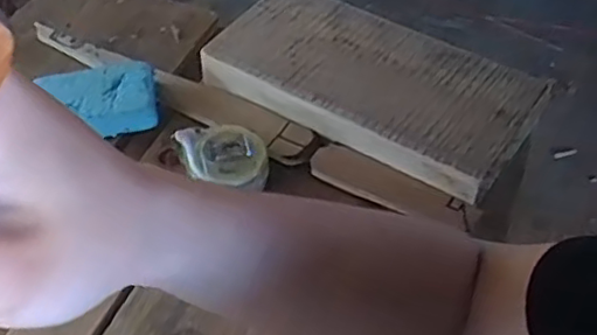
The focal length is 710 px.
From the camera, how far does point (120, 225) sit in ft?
0.696

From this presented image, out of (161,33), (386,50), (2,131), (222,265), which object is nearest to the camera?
(2,131)

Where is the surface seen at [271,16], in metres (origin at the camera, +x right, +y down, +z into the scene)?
(-0.024, -0.133, 0.622)

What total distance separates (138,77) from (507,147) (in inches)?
11.95

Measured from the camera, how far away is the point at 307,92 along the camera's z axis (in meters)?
0.559

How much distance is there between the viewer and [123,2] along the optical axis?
2.332ft

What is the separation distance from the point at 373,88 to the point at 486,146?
0.333 ft

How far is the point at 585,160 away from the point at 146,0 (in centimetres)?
138.5

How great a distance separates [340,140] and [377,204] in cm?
6.0

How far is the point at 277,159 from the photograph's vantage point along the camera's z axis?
56.6cm

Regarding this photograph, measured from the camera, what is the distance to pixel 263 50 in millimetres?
593

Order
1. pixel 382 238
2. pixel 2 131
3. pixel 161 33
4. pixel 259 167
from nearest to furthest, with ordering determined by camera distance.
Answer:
pixel 2 131 < pixel 382 238 < pixel 259 167 < pixel 161 33

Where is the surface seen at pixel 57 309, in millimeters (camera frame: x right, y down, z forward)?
(-66, 39, 195)

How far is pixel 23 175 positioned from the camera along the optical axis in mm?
181

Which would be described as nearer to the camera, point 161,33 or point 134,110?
point 134,110

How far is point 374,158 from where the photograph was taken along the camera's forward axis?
21.70 inches

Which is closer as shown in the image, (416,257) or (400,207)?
(416,257)

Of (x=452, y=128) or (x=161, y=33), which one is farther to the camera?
(x=161, y=33)

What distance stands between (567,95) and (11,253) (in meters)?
1.907

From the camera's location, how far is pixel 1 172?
179 mm

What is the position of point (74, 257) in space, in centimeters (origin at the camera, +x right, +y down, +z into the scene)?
(-6.1, 2.4, 19.3)

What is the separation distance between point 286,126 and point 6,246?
1.370ft

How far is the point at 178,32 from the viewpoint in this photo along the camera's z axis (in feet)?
2.230
